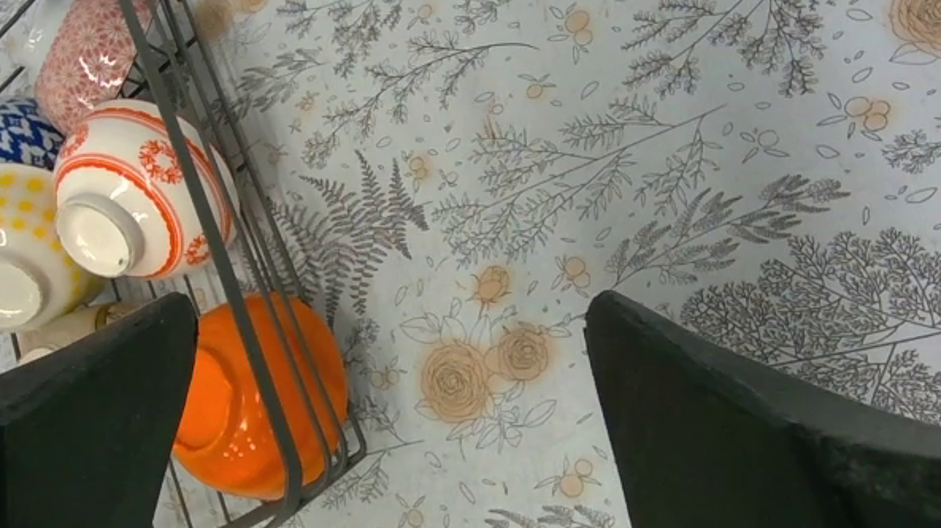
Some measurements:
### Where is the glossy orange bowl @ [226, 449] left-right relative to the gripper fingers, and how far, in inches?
left 3.3 inches

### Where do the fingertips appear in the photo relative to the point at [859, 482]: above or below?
above

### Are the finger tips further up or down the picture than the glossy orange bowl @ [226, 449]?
up

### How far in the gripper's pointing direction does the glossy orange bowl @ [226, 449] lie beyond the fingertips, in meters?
0.050 meters

